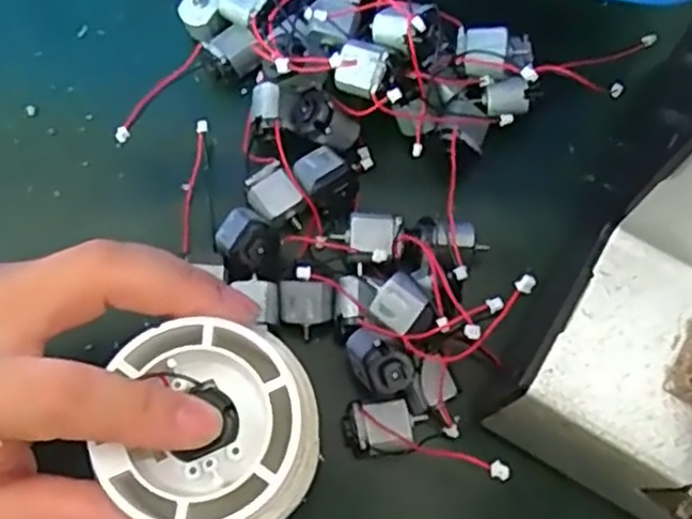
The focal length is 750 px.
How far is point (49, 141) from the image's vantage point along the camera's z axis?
0.31 meters

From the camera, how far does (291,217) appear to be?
0.29 meters

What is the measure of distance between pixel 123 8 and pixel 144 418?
0.709 ft

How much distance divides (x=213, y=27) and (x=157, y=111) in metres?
0.04

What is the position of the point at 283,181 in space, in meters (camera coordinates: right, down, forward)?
(-0.024, -0.030, 0.287)

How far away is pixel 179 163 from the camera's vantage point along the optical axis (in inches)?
12.15

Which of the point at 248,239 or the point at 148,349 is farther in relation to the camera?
the point at 248,239

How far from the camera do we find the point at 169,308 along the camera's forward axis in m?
0.20

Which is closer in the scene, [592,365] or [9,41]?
[592,365]

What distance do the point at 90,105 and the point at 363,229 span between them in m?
0.13

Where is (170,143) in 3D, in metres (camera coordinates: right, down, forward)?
(-0.074, -0.049, 0.312)

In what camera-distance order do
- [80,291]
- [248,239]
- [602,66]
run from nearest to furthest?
[80,291]
[248,239]
[602,66]

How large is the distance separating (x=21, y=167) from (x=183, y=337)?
0.493 feet

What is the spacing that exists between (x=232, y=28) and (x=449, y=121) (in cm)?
9.8

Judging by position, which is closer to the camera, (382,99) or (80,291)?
(80,291)

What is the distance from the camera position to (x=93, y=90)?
1.036 ft

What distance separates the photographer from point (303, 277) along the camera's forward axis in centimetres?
26.3

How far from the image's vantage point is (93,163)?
1.000 ft

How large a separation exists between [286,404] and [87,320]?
5.7 cm

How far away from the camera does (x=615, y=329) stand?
0.672ft

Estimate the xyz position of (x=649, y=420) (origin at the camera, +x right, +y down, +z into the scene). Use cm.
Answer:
(7.8, 4.2, 19.7)

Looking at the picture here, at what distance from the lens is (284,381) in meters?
0.19

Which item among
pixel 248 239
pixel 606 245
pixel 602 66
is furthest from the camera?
pixel 602 66
